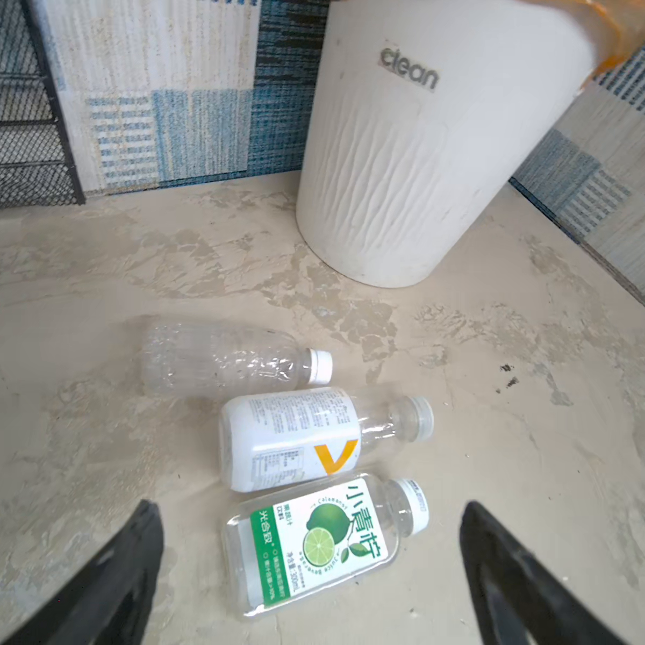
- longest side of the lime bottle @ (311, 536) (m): 0.153
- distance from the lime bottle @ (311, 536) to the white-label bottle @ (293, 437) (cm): 6.4
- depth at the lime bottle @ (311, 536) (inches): 10.0
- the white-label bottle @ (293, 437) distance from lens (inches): 10.3
